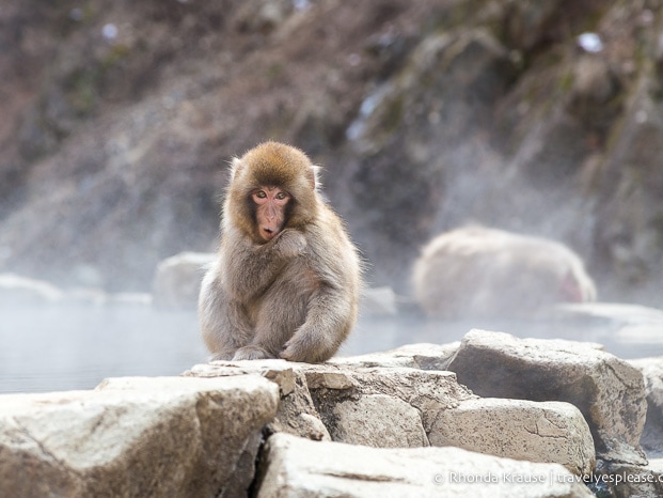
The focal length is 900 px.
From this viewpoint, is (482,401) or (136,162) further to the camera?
(136,162)

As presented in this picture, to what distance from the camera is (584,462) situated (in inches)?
119

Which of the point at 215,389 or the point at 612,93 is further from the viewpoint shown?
the point at 612,93

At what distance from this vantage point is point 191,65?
56.3 feet

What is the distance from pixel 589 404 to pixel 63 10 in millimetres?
18928

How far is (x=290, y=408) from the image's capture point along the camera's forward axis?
2.71 metres

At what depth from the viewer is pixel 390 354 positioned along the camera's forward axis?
387cm

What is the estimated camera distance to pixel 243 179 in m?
3.47

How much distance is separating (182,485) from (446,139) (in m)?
9.27

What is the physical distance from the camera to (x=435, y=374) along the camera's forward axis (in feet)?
10.5

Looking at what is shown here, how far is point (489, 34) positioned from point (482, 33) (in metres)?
0.10

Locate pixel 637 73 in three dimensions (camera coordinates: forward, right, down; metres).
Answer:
(9.51, 3.23, -1.85)

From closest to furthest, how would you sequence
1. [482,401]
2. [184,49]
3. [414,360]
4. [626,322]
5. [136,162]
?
1. [482,401]
2. [414,360]
3. [626,322]
4. [136,162]
5. [184,49]

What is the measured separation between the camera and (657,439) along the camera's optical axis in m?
3.85

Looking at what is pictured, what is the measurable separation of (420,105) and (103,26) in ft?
31.7

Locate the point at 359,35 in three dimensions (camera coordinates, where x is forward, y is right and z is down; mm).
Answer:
(14302, 441, -3384)

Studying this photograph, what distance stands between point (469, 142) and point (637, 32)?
2.29 meters

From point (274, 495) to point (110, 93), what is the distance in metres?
16.4

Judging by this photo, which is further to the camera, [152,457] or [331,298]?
[331,298]

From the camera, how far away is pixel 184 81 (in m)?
16.9

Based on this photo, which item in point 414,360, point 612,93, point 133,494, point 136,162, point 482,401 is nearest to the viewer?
point 133,494

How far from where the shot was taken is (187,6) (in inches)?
715

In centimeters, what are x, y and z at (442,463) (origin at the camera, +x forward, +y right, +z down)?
(236, 29, 56)
